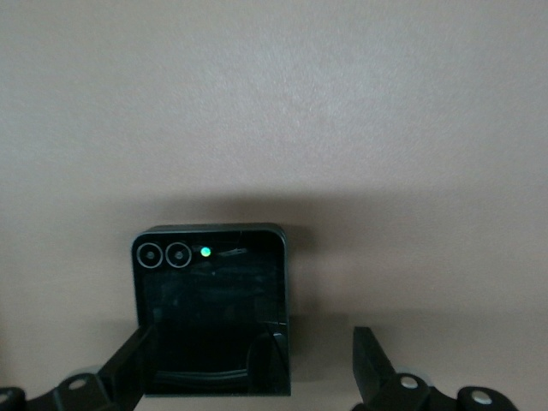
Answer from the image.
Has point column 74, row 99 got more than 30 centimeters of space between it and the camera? No.
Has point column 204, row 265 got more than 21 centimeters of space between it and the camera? No.
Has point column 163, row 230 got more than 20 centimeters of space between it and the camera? No.
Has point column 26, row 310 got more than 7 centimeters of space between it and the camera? Yes.
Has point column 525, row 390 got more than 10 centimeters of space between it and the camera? Yes.
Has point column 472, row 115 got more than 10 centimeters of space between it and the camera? Yes.
